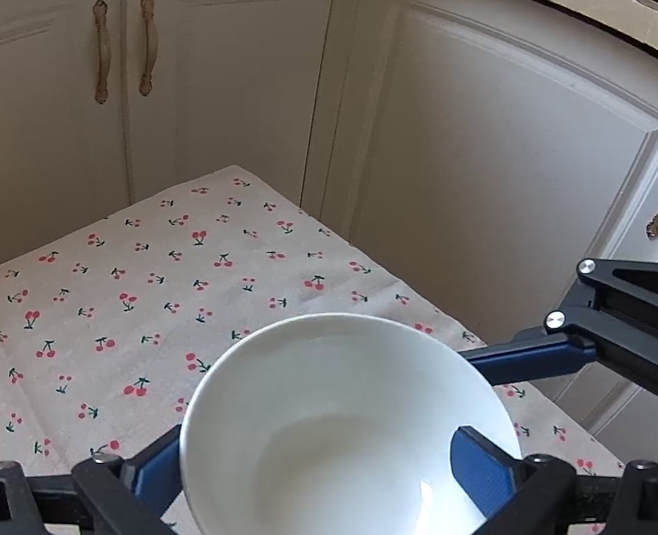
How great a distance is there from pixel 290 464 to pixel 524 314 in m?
0.660

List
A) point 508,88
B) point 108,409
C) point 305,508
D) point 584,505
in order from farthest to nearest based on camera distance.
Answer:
point 508,88, point 108,409, point 305,508, point 584,505

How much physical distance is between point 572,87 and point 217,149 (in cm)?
54.6

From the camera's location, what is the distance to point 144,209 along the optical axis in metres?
0.396

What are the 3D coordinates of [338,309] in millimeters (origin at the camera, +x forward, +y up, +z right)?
(338, -30, 7)

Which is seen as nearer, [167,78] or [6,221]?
[6,221]

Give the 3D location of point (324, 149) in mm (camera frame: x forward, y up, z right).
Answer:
(904, 231, -9)

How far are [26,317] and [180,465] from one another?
248 millimetres

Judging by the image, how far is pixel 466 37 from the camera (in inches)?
23.78

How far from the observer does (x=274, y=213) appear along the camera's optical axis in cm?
42.0

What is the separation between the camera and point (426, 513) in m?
0.147

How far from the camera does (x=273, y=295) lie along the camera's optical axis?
0.342 meters

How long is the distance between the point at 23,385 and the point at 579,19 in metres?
0.677

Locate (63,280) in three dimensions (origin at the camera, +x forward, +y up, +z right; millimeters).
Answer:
(321, -5, -203)

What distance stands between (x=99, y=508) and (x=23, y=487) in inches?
0.79

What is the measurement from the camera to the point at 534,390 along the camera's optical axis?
1.006 feet

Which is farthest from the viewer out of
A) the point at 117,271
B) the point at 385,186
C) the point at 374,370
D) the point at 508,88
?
the point at 385,186

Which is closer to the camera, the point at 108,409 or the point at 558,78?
the point at 108,409

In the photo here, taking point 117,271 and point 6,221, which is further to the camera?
point 6,221

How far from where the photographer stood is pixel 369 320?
0.567ft

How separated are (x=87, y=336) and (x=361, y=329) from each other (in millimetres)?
211

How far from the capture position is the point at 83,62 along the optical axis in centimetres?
49.7

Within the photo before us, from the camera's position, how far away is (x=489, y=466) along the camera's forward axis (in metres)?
0.110
